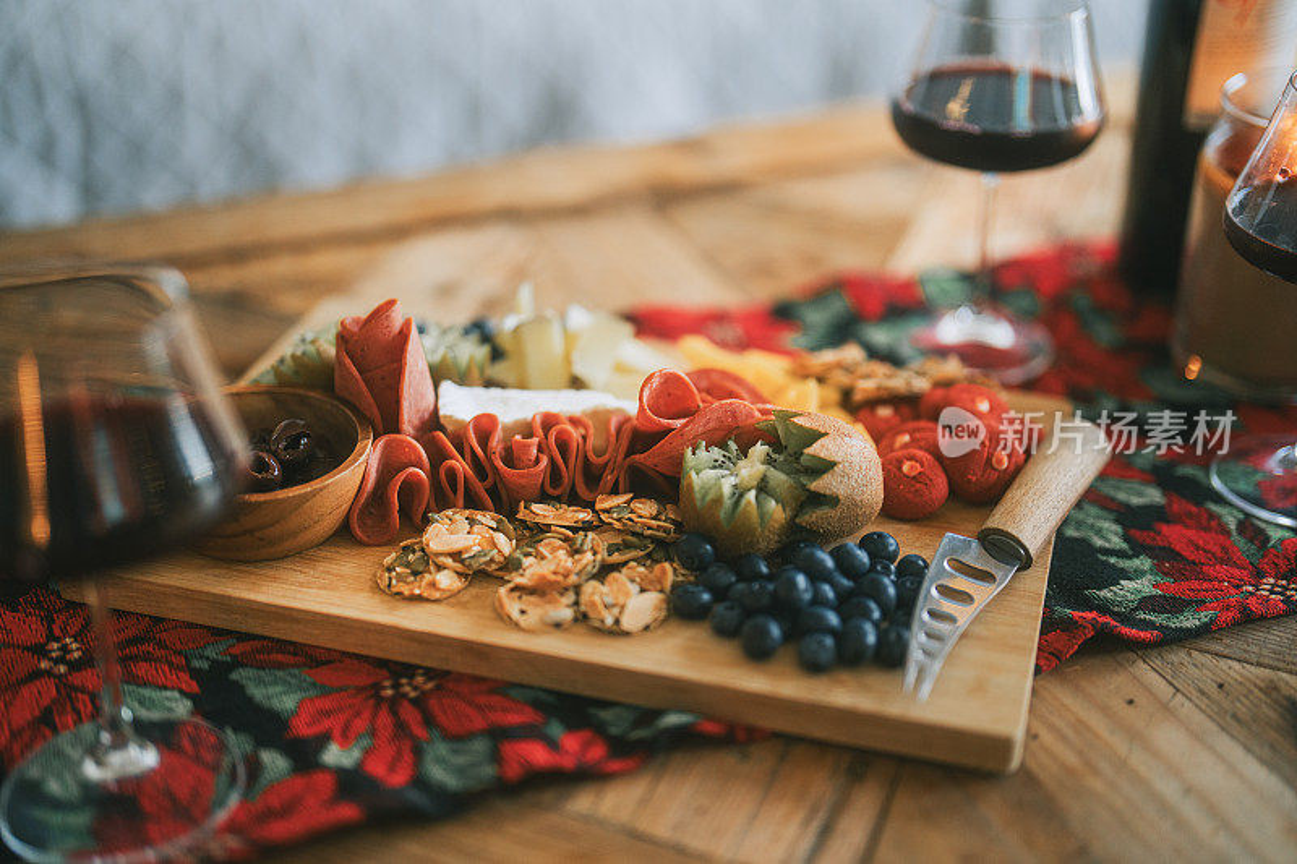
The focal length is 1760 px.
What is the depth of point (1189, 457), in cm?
105.2
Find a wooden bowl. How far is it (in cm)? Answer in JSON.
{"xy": [303, 500], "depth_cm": 87.4}
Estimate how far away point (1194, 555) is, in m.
0.957
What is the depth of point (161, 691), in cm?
84.9
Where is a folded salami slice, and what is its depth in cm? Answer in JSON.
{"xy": [696, 433], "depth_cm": 91.6}
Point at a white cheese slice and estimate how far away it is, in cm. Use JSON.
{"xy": [522, 406], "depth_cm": 96.3}
